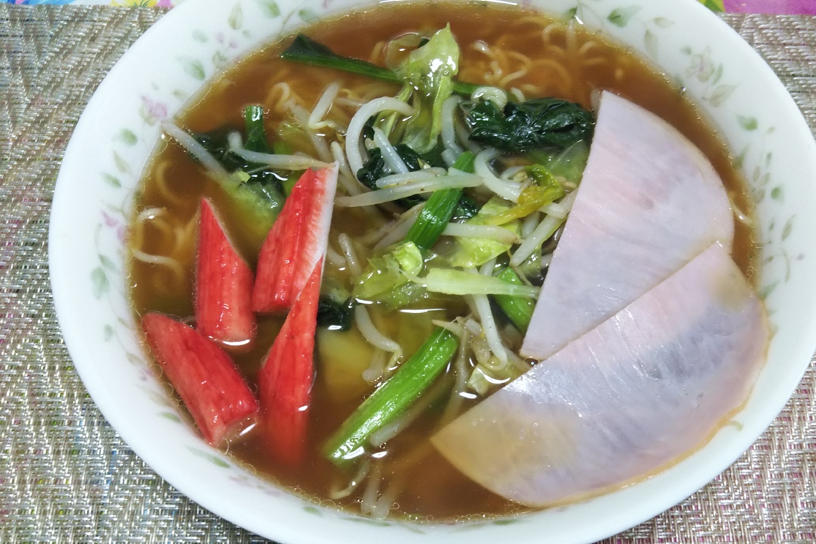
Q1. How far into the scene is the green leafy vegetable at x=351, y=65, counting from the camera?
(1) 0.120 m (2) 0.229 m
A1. 2

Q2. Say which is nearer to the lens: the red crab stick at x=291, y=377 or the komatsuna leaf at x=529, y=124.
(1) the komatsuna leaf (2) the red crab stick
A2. 2

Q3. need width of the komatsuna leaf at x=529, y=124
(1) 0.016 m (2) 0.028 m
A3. 1

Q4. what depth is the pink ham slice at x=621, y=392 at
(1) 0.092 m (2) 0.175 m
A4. 2

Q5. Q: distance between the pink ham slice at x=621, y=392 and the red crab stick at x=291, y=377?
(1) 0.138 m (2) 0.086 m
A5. 2

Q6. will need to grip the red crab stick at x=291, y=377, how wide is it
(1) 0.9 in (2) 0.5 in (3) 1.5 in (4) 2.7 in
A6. 2

